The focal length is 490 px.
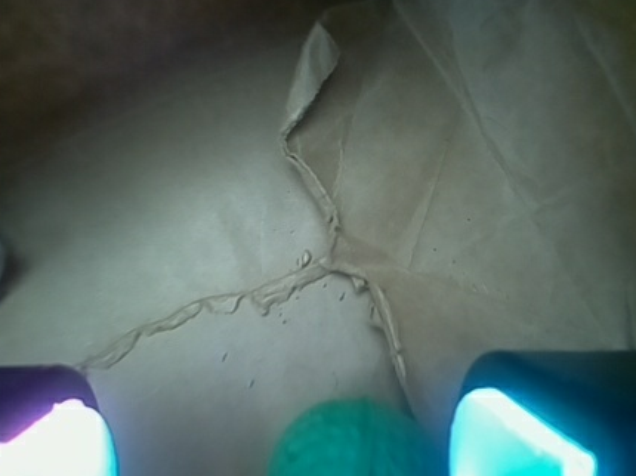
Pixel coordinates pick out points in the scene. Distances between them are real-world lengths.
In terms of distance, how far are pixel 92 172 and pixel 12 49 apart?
4.1 cm

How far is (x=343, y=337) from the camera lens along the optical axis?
13.8cm

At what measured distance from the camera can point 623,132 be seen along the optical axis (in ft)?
0.41

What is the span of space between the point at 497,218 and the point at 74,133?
129 mm

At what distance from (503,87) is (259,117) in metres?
0.07

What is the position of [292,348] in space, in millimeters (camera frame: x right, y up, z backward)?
(-7, -31, -137)

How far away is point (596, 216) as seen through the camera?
139 mm

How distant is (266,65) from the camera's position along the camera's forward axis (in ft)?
0.50

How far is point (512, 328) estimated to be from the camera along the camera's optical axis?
138 mm

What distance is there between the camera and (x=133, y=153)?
0.14 meters

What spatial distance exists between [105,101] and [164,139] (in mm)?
22

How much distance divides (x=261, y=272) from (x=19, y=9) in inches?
3.76

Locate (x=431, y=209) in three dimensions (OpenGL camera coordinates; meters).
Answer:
(0.033, 0.008, -0.146)

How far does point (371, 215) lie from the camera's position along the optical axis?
0.465 ft

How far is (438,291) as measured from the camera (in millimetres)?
140

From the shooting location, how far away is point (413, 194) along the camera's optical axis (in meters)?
0.14

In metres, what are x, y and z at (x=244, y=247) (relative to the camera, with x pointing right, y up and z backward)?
(-0.021, -0.003, -0.142)

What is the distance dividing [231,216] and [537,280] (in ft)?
0.29
